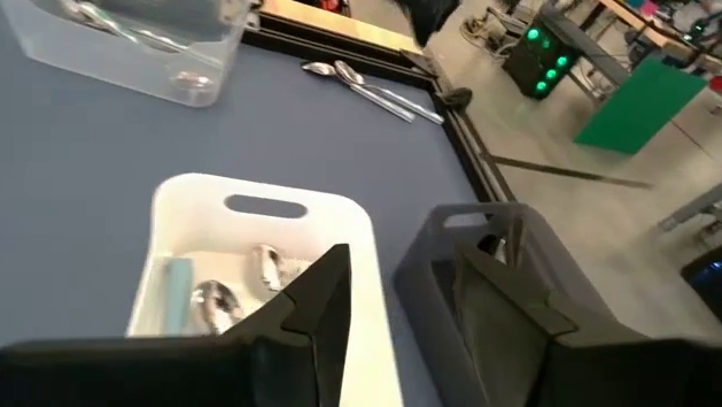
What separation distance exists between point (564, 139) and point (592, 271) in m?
1.316

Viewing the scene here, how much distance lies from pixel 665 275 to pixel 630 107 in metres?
1.307

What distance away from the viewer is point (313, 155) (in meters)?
0.412

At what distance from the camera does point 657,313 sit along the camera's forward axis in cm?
183.4

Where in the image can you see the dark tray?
(499, 260)

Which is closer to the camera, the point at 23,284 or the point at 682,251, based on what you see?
the point at 23,284

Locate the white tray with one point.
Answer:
(259, 214)

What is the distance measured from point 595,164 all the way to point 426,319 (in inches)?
116.65

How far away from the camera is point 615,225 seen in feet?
7.399

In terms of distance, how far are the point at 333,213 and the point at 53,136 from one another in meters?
0.247

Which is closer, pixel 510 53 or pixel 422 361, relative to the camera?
pixel 422 361

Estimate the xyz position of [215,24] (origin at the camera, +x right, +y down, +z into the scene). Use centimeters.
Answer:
(-18.8, -23.0, 47.9)

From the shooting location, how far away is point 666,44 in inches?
95.70

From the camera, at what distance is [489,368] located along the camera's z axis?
0.267 feet

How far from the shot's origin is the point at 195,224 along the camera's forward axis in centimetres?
26.0

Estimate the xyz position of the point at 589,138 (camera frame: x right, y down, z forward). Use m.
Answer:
(1.786, -0.507, 2.904)

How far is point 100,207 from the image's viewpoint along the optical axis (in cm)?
28.5

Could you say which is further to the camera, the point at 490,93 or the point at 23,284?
the point at 490,93

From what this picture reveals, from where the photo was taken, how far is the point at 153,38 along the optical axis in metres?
0.423
